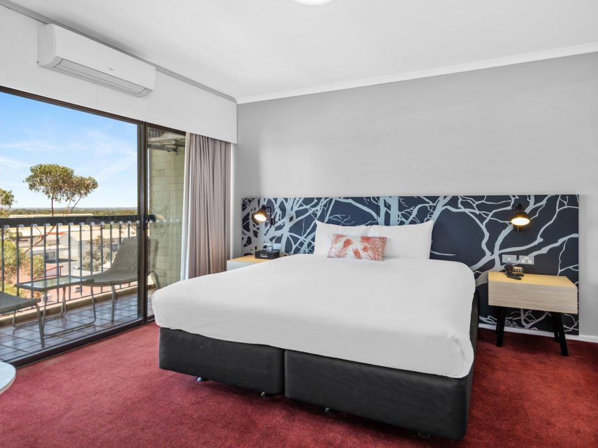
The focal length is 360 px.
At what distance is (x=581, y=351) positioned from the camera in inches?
112

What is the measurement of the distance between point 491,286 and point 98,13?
146 inches

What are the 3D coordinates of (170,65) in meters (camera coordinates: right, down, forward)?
(-1.27, -1.58, 3.58)

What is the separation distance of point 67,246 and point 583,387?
4145 millimetres

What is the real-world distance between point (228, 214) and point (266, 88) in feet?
5.43

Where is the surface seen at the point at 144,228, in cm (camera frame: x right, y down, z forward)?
(-154, 5, 361)

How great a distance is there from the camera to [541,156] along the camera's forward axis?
10.4 feet

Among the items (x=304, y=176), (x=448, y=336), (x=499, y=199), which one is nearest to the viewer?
(x=448, y=336)

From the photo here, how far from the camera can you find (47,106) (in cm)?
290

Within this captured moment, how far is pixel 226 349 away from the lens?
6.98ft

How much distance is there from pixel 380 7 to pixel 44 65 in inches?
97.5

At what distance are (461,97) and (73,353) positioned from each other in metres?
4.17

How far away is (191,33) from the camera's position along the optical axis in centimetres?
293

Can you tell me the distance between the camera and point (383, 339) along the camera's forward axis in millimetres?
1690

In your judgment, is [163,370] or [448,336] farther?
[163,370]

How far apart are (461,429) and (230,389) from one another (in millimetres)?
1382

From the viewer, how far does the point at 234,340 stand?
210cm

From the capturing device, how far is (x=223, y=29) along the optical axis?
9.44ft

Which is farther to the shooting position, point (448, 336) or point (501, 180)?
point (501, 180)

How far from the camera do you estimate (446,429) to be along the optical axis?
160 cm

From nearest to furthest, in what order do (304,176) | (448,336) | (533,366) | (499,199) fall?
(448,336) < (533,366) < (499,199) < (304,176)

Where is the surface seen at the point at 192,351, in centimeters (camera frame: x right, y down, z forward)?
(-66, 79, 224)
